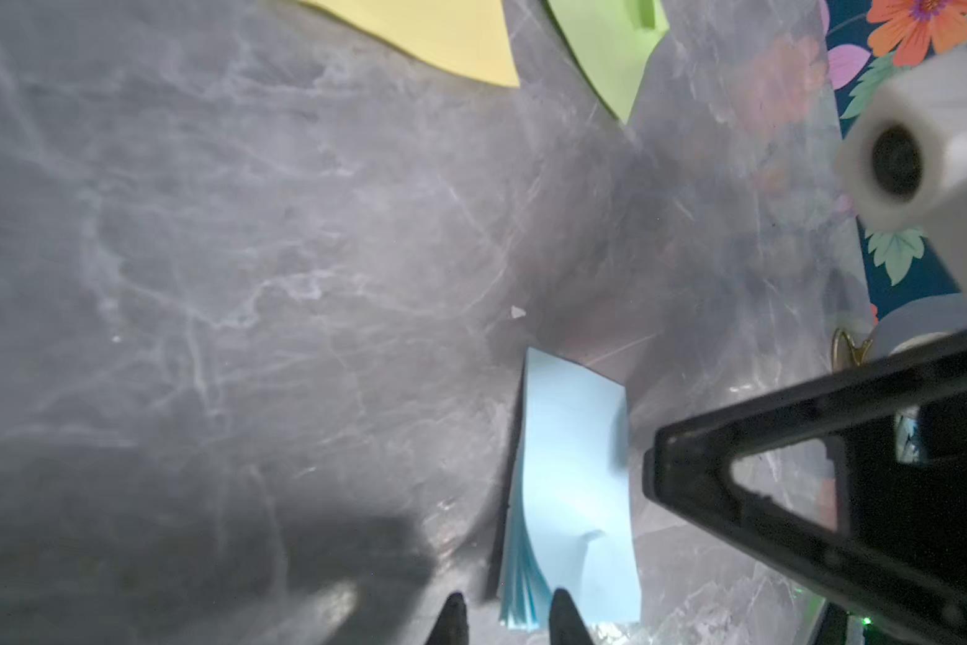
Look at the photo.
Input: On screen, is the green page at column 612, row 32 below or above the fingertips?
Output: above
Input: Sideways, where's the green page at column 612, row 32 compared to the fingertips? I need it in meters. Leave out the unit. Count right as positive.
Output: +0.04
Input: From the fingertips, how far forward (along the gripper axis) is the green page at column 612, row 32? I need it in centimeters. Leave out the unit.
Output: 15
